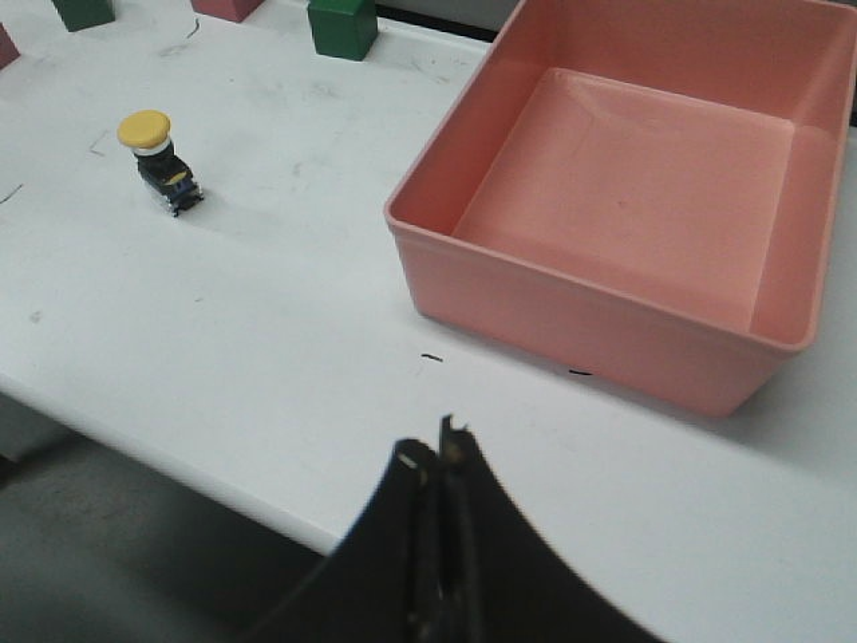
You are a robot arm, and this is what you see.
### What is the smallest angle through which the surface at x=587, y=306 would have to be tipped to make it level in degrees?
86

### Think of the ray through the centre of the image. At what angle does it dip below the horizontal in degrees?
56

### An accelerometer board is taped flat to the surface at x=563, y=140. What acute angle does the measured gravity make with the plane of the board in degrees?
89

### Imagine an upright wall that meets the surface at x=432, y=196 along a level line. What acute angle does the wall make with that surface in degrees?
4

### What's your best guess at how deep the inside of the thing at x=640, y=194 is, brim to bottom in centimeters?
9.6

